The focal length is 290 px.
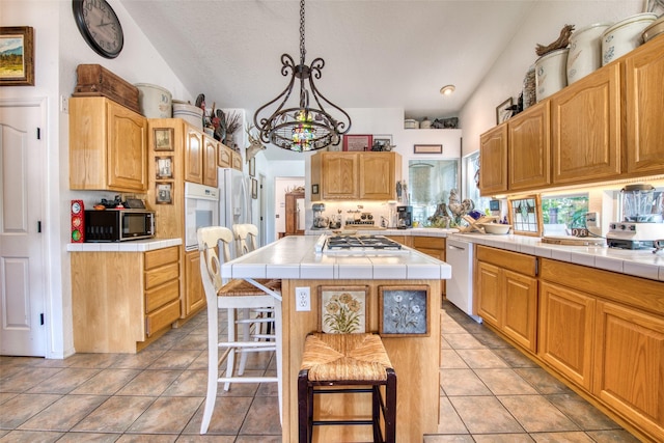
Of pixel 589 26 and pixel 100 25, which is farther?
pixel 100 25

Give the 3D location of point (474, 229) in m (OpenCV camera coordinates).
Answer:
(1.61, 0.09, 3.25)

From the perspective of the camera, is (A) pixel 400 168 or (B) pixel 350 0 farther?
(A) pixel 400 168

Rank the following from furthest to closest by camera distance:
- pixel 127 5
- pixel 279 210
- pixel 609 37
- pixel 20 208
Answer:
pixel 279 210
pixel 127 5
pixel 20 208
pixel 609 37

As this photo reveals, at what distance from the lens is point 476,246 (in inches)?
112

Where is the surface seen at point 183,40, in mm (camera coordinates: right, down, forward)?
(-1682, -2039, 3242)

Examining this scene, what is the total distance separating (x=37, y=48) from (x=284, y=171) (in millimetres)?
5605

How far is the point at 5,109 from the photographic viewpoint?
2.21m

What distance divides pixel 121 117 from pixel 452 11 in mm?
3380

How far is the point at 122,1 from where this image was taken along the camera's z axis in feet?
9.21

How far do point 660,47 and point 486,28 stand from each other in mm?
2097

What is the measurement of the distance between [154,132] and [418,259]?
2847mm

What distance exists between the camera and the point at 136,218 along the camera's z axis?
8.50 feet

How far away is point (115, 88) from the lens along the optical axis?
2494mm

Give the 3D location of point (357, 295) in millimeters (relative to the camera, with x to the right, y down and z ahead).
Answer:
(113, 328, 1276)

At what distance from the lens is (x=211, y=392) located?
1.52 m

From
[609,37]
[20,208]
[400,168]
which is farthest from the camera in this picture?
[400,168]

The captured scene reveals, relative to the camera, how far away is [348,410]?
1.30 meters

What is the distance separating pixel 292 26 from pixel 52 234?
2946 millimetres

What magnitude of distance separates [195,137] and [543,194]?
367cm

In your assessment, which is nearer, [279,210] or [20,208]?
[20,208]

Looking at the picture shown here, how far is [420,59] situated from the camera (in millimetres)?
3615

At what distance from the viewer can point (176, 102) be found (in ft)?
10.4
